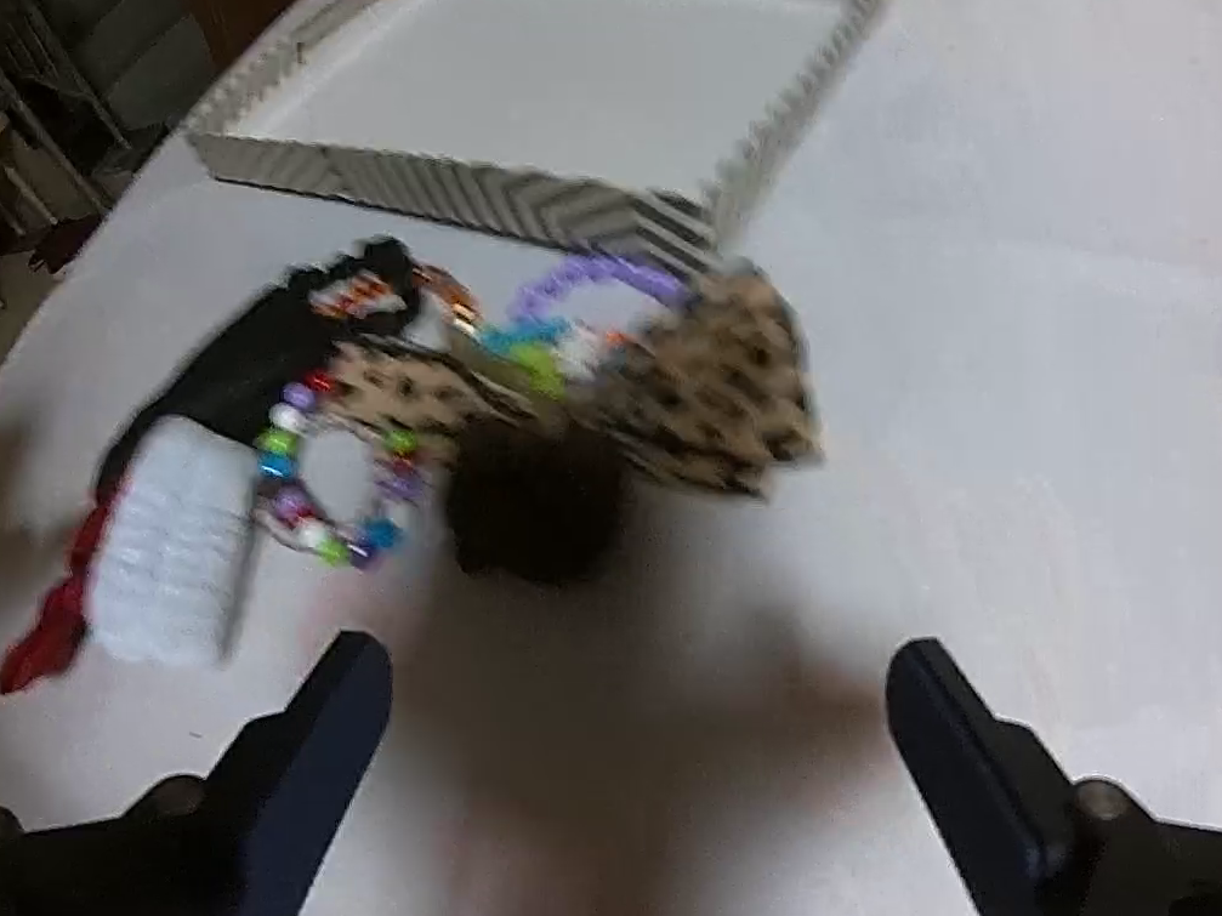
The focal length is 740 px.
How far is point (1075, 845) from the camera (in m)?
0.063
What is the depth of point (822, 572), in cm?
19.7
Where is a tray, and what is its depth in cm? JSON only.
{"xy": [472, 187], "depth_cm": 26.1}
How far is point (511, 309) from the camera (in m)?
0.266
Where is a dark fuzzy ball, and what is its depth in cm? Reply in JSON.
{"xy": [533, 515], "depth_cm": 19.0}
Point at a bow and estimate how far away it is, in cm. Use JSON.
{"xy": [47, 636], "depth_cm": 21.0}
